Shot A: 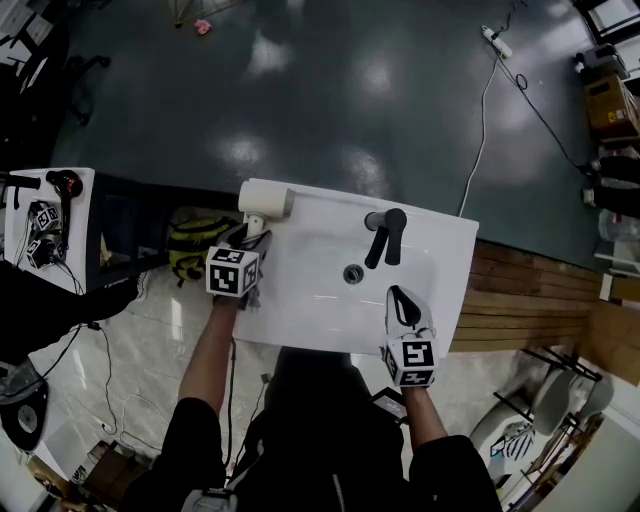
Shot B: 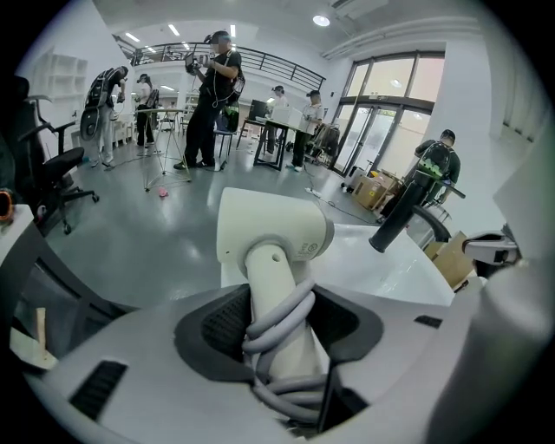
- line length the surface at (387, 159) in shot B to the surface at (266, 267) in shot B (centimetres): 384
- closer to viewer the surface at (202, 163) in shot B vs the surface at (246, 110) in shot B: surface at (202, 163) in shot B
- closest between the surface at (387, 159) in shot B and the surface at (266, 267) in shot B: surface at (266, 267) in shot B
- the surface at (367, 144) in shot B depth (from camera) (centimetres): 286
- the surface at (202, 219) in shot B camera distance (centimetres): 77
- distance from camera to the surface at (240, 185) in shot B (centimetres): 132
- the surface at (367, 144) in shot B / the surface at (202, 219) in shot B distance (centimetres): 418
